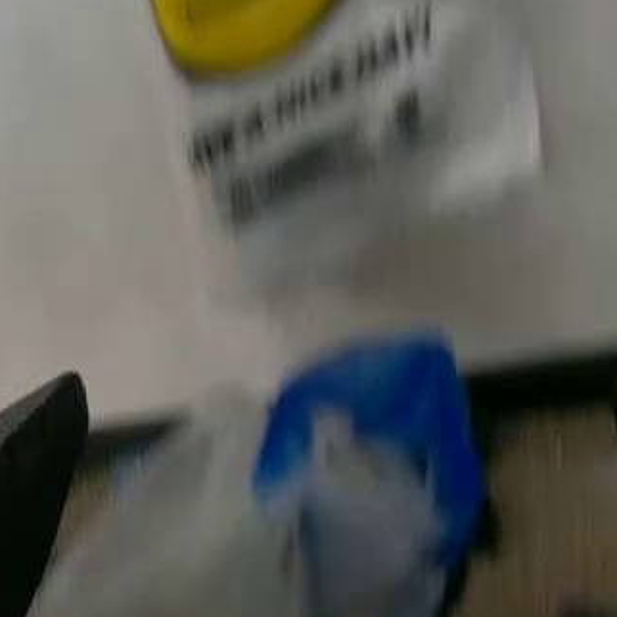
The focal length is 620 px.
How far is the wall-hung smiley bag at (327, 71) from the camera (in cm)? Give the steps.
Actual span ≈ 23.3 cm
Edge pixels: (178, 103), (514, 33)
Span in the image = sqrt((514 - 178)^2 + (103 - 33)^2) = 343 px
Distance = focal length * actual span / span in the image = 620 * 23.3 / 343 = 42.1 cm
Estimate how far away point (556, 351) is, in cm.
51.7
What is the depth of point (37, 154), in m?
0.61
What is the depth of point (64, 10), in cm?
53.0
